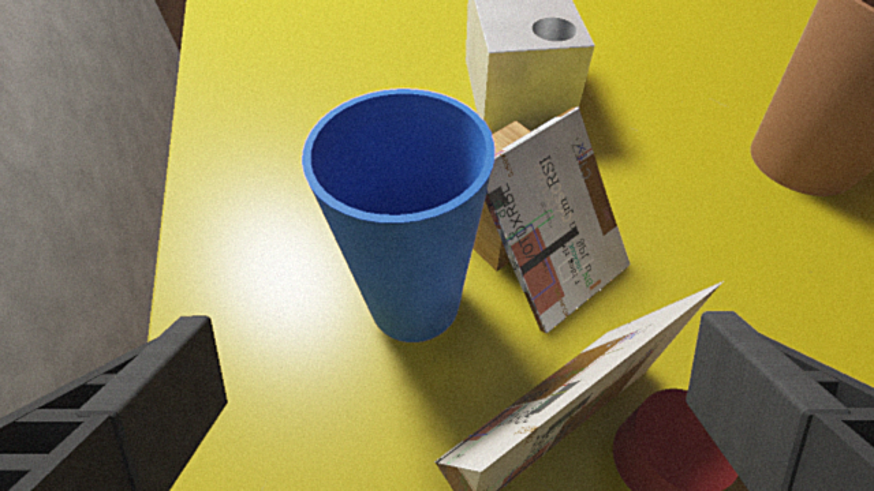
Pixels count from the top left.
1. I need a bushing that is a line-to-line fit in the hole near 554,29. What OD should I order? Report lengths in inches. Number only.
1.1
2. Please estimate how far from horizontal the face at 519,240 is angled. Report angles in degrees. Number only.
51
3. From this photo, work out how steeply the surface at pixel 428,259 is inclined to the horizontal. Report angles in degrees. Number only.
85
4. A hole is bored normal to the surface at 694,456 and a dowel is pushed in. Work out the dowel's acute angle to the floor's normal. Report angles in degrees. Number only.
0
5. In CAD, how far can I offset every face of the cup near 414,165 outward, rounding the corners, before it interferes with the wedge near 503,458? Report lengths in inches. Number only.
1.9
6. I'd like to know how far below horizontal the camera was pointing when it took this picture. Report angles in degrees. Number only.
54
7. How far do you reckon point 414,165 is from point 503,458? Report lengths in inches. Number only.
5.1
